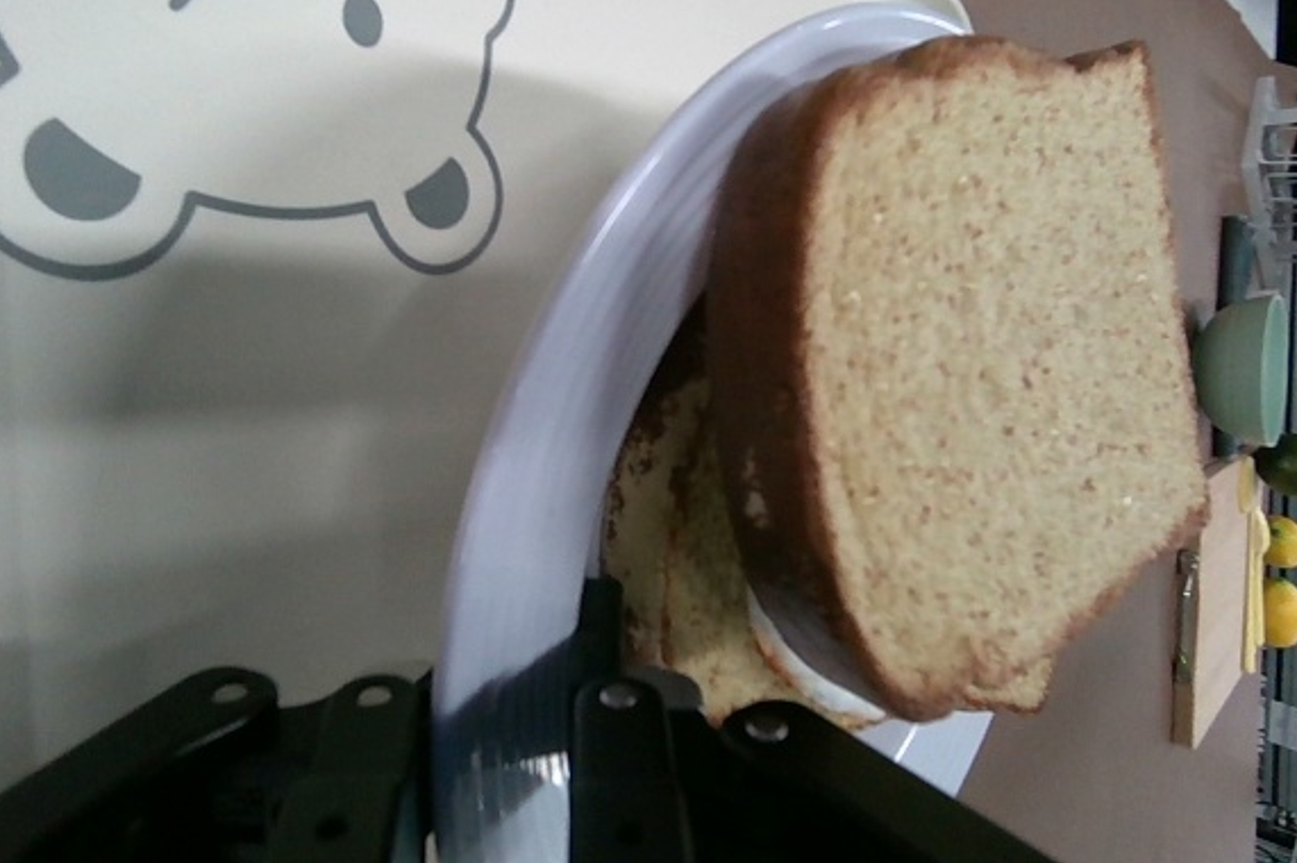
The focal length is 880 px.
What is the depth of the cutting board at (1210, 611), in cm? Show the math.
Physical size ≈ 26.4 cm
Edges: (1193, 746), (1230, 462)
Size in the image = √((1230 − 1193)² + (746 − 462)²) = 286 px
Depth = focal length × physical size ÷ size in the image = 880 × 26.4 ÷ 286 = 81.2 cm
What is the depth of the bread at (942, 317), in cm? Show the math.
Physical size ≈ 10.7 cm
Edges: (906, 51), (993, 692)
Size in the image = √((993 − 906)² + (692 − 51)²) = 647 px
Depth = focal length × physical size ÷ size in the image = 880 × 10.7 ÷ 647 = 14.6 cm
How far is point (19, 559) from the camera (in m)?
0.137
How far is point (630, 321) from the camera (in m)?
0.128
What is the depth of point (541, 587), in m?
0.124
